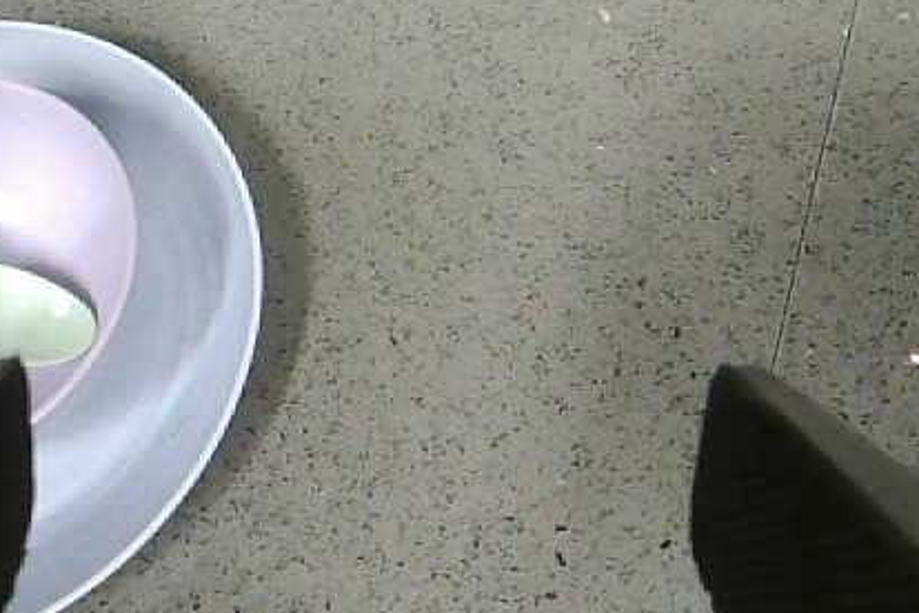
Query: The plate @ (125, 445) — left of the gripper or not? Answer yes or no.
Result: Yes.
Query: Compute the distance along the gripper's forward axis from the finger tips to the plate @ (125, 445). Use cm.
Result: 21.1 centimeters.
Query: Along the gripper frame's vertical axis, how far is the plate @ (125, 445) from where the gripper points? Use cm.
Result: Down 14.7 centimeters.
